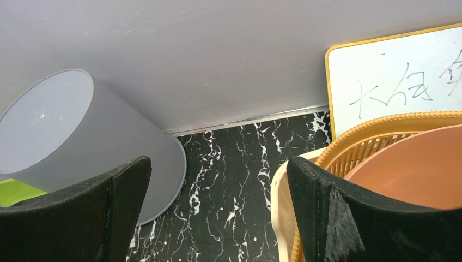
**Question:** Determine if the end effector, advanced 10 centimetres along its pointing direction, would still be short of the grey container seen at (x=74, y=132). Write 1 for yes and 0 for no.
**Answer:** 1

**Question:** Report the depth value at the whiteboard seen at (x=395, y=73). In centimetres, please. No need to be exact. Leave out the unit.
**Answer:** 41

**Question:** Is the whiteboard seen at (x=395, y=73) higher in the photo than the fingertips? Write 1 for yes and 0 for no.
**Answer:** 1

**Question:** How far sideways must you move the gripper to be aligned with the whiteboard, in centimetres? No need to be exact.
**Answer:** right by 30

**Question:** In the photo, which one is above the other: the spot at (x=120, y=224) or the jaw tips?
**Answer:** the jaw tips

